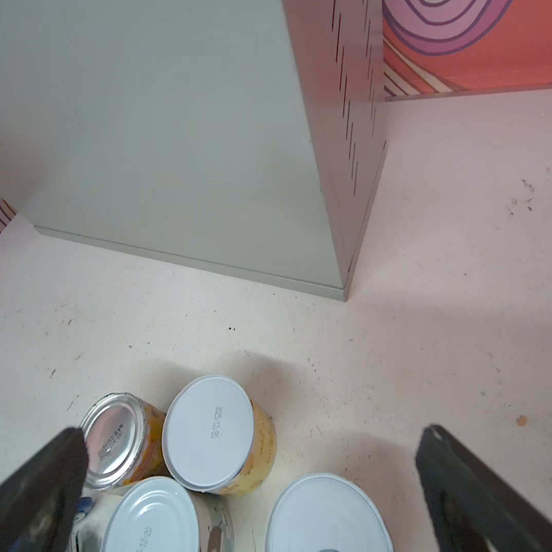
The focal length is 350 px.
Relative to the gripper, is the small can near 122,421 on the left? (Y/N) Y
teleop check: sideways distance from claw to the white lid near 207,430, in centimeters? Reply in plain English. Laterally, the white lid near 207,430 lies away from the gripper tips by 3.0 cm to the left.
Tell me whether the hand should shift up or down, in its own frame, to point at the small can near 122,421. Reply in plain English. To aim directly at the small can near 122,421, the end effector must shift, in its own frame, down.
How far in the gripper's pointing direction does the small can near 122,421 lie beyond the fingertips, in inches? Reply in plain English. Depth-wise, along the approach, the small can near 122,421 lies in front of the fingers by 4.9 in.
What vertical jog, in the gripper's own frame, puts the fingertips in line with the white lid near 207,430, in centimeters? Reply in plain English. The up/down offset of the white lid near 207,430 from the tool axis, in the gripper's own frame, is 14.5 cm down.
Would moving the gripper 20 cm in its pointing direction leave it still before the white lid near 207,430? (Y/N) N
